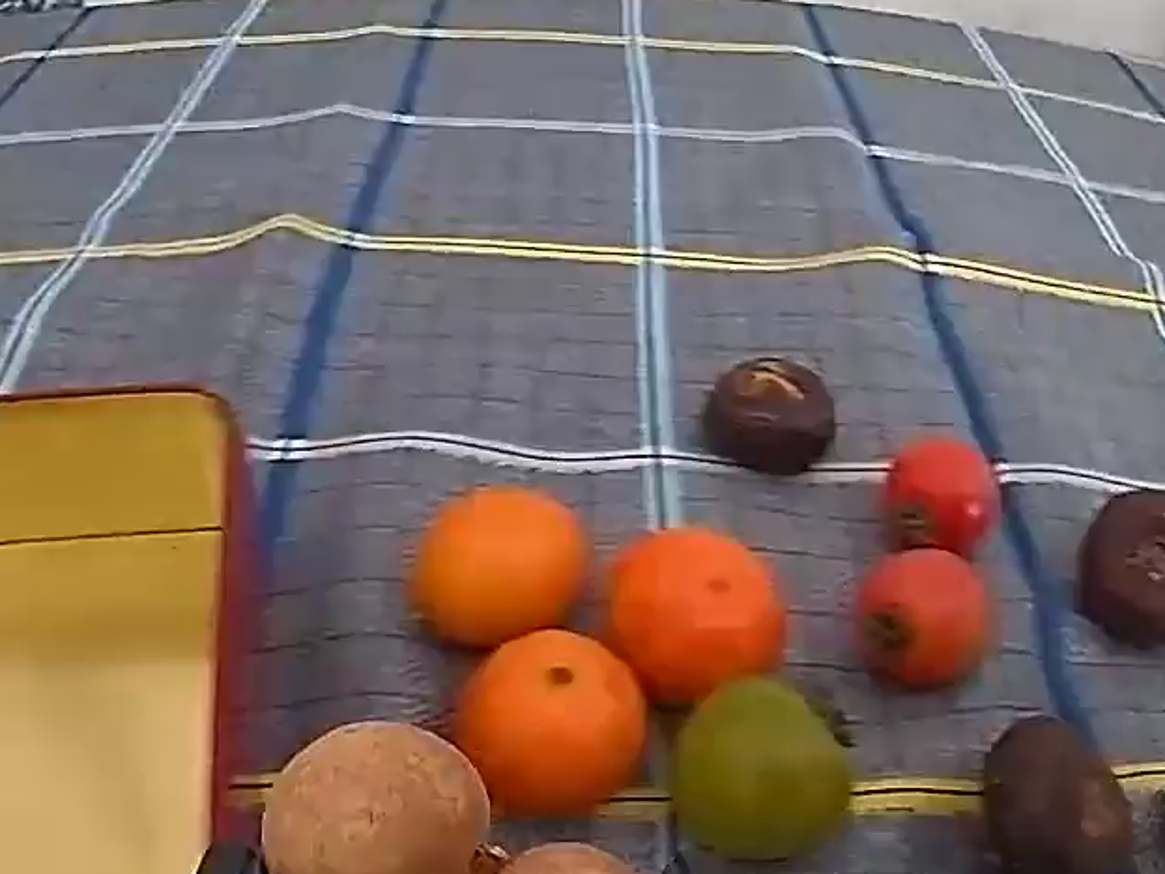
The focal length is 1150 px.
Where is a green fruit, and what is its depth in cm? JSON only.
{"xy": [760, 772], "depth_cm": 21.6}
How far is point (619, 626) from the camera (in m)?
0.247
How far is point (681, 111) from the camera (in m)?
0.475
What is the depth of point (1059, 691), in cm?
25.9
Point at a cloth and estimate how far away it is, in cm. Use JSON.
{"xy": [449, 240], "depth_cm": 39.3}
